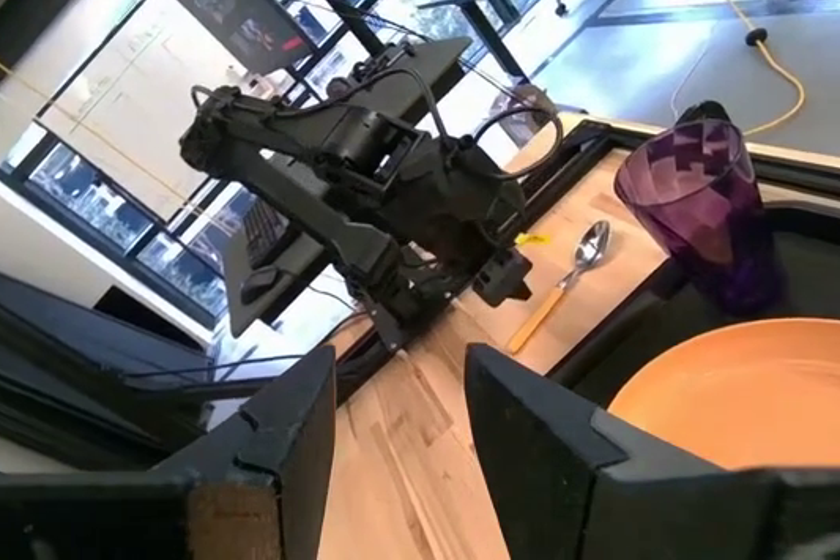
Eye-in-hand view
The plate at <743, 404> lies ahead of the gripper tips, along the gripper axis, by 23.7cm.
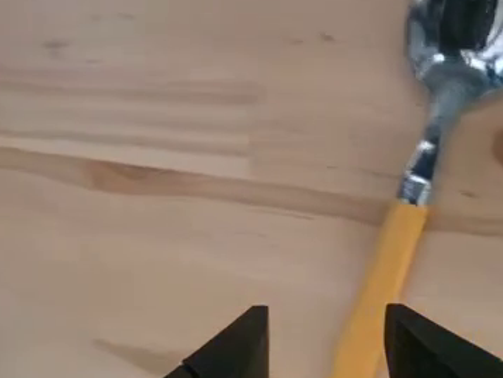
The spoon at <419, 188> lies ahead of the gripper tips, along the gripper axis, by 6.7cm.
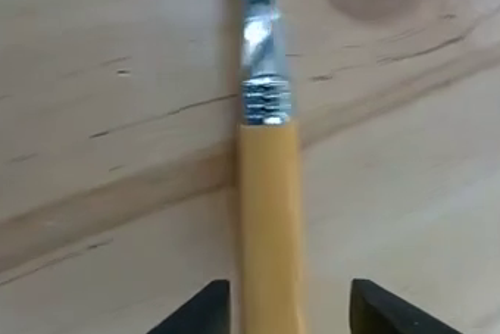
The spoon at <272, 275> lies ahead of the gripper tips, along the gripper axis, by 1.1cm.
